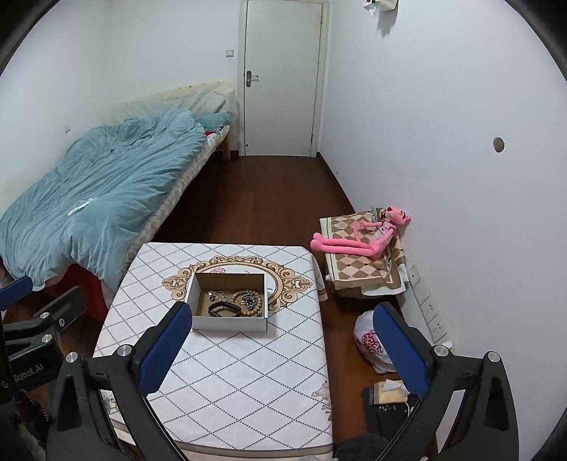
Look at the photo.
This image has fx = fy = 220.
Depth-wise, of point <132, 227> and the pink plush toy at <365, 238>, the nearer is point <132, 227>.
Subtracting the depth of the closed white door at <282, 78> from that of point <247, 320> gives -146.2 cm.
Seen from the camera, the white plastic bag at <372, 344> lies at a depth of 71.0 cm.
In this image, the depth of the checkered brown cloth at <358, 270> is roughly 92.6 cm.
